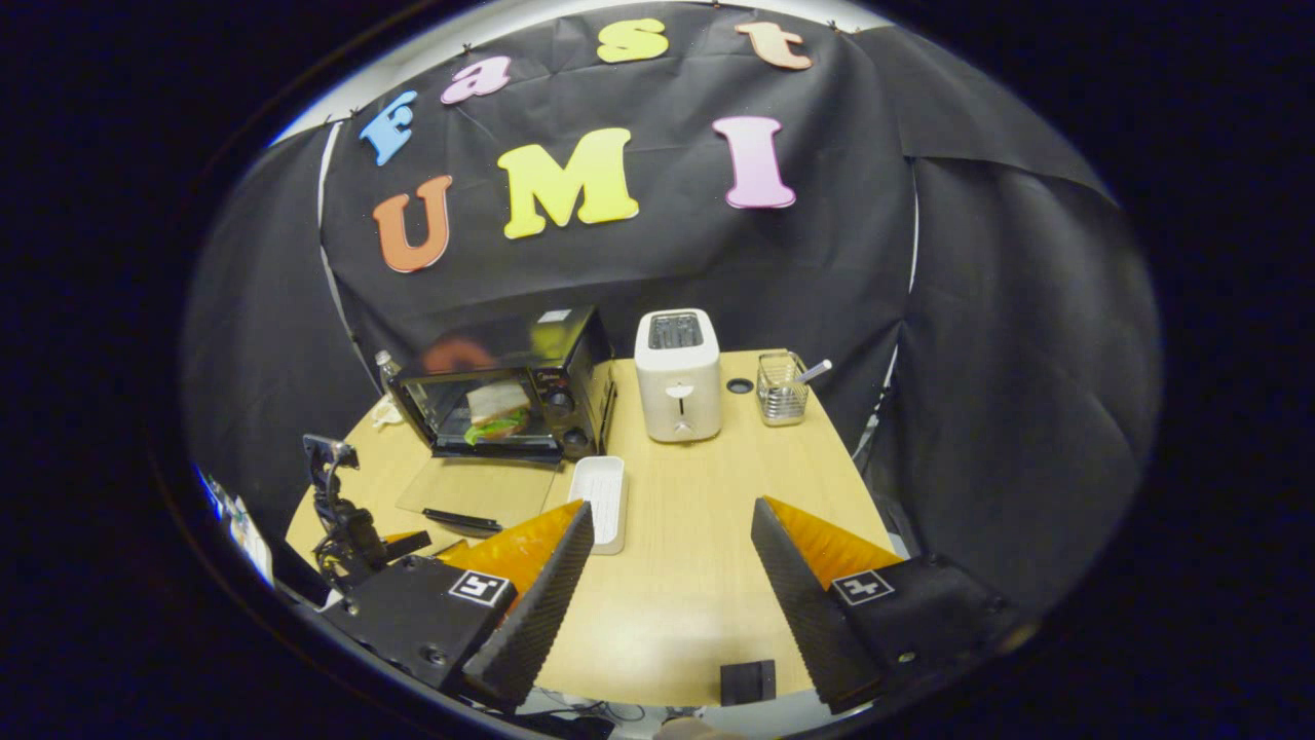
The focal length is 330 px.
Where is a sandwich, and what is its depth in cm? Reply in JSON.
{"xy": [499, 402], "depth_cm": 54.1}
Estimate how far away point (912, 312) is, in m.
0.697
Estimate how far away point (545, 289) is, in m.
0.802
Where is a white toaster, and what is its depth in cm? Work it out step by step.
Location: (678, 353)
Edges: (637, 377), (720, 373)
Span in pixels = sqrt((720 - 637)**2 + (377 - 373)**2) = 83 px
Actual span ~ 11.6 cm
Depth = focal length * actual span / span in pixels = 330 * 11.6 / 83 = 46.1 cm
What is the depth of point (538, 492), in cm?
46.2
